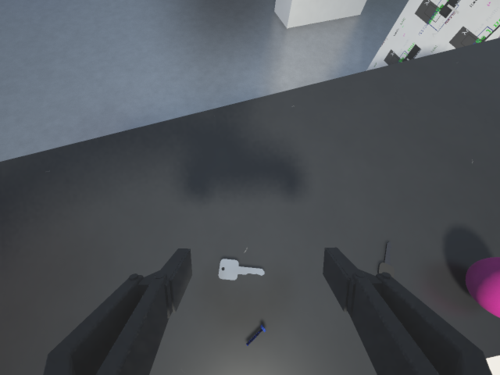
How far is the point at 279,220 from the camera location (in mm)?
281

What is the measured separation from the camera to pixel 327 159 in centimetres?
32.5

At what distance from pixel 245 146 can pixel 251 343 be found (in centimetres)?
25.9

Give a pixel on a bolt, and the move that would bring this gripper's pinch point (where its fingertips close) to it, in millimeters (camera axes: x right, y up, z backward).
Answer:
(254, 337), offset (-1, -105, -64)

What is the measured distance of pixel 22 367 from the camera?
207mm

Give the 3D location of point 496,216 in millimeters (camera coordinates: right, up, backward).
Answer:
(359, -43, -297)

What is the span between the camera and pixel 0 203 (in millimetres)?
274

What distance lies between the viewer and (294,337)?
0.227 metres

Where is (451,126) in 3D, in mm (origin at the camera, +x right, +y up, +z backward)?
(360, 110, -365)

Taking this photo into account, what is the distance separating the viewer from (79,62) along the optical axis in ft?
4.687

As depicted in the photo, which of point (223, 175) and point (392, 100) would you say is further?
point (392, 100)

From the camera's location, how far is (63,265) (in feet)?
0.809

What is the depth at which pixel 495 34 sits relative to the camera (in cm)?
81.0

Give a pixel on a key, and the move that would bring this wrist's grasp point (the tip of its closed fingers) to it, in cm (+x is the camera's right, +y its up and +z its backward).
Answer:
[235, 270], offset (-2.3, -4.4, -9.2)

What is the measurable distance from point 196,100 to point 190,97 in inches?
1.98

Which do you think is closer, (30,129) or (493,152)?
(493,152)

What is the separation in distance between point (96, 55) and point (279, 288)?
1975 millimetres

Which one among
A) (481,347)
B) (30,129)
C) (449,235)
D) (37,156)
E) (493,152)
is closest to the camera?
(481,347)

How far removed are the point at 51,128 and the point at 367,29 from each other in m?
2.448
